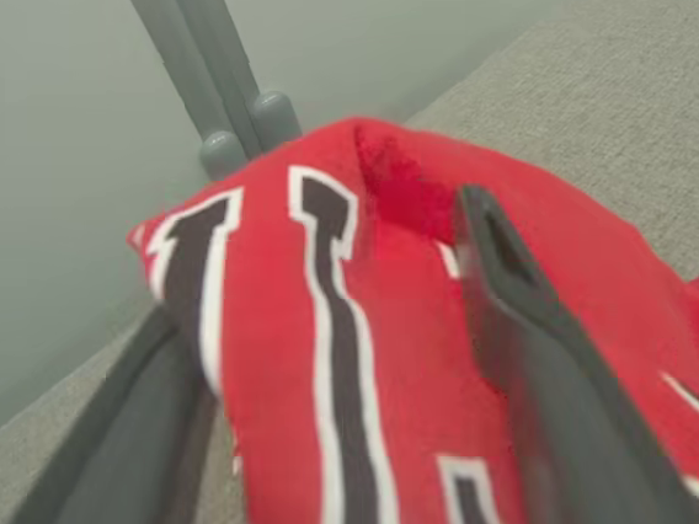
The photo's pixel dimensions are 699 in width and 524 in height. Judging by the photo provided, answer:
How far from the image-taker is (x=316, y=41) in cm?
54.2

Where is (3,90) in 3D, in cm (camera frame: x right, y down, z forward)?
(-23.9, -11.8, 39.7)

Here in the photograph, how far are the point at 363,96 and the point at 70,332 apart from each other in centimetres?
36.1

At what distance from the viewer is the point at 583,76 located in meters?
0.306

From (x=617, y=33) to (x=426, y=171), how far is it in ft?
0.928

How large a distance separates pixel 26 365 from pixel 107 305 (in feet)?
0.270

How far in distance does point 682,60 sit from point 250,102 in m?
0.358

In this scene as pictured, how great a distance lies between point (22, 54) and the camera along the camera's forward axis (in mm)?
391

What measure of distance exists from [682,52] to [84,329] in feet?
1.682

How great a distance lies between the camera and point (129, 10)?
16.52 inches

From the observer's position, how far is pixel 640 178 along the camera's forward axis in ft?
0.803

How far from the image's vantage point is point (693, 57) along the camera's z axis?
0.294 metres

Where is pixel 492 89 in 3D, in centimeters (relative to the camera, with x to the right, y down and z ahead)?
(7.9, -9.5, 32.2)

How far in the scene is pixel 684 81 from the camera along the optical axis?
281mm

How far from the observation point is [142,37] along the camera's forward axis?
1.435ft

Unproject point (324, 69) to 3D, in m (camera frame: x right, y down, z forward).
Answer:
(-0.024, -0.187, 0.565)

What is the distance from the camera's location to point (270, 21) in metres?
0.502
